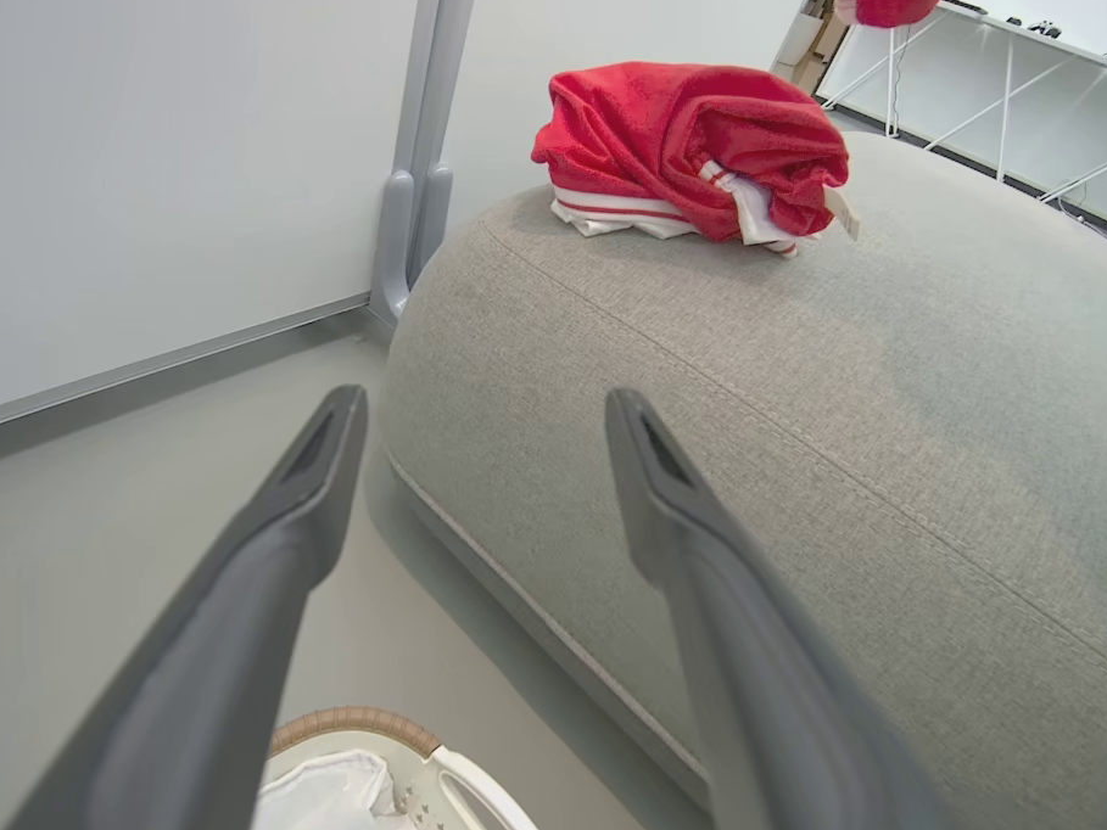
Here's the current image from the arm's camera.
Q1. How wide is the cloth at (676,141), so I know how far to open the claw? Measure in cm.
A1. 10.0 centimetres

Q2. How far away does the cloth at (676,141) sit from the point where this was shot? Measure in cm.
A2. 35.2 centimetres

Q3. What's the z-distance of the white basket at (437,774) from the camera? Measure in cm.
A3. 30.7 centimetres

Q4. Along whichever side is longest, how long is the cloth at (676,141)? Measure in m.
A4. 0.187 metres

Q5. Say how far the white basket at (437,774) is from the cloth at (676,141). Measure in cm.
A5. 37.9 centimetres

